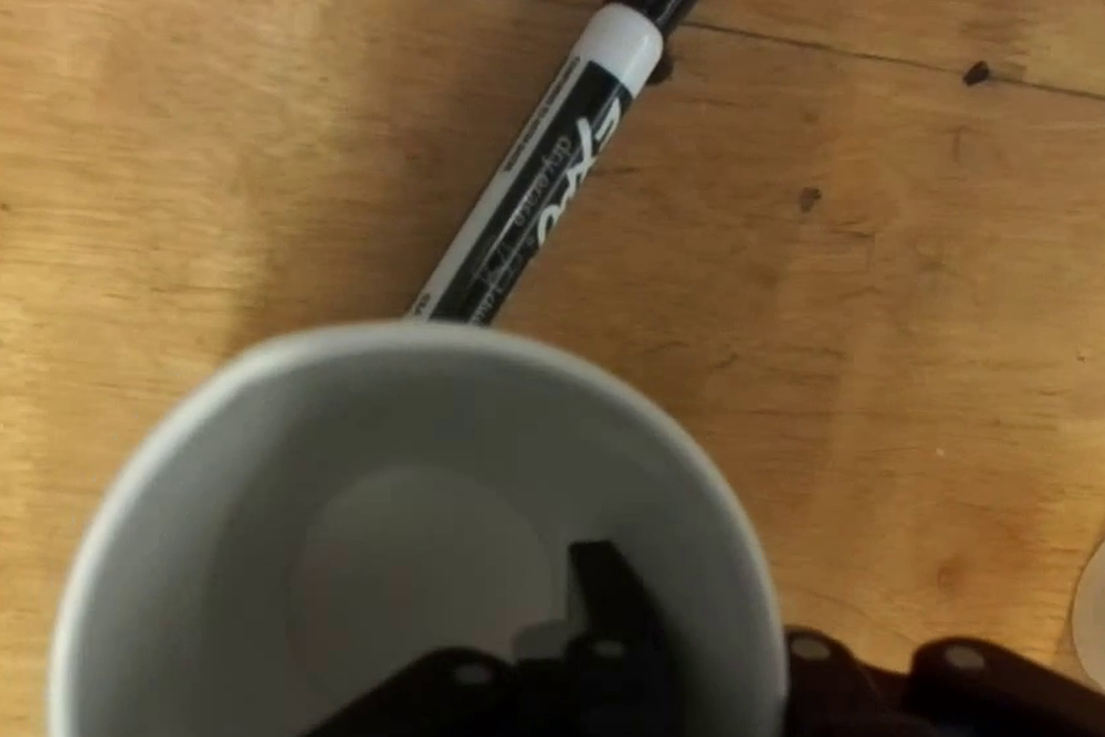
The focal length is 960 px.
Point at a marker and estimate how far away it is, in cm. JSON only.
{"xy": [543, 170], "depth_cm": 20.2}
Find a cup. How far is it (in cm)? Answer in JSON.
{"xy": [345, 512], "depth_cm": 21.4}
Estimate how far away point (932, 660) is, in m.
0.12
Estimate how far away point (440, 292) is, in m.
0.21
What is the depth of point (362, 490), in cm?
21.3
